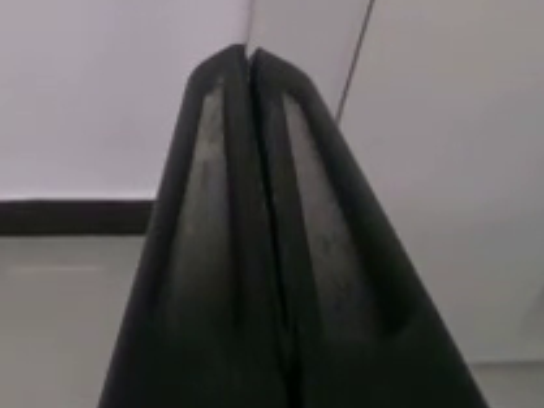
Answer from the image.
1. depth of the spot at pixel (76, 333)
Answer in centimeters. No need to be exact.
114 centimeters
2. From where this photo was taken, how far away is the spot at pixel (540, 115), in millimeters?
684 millimeters
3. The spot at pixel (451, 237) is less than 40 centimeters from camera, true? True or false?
False
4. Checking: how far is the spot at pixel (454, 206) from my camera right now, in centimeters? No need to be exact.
77 centimeters
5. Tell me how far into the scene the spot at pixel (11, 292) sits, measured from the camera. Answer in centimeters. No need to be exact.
115 centimeters
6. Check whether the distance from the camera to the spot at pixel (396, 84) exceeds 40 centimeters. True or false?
True
